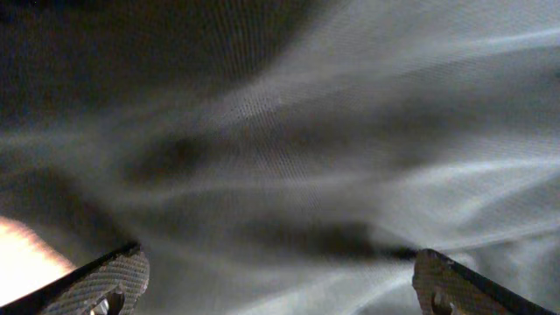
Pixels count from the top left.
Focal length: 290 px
black garment position in the image: [289, 131]
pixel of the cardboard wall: Not found.
pixel [76, 24] observed depth: 7.0 cm.
pixel [472, 79] camera depth: 9.6 cm.
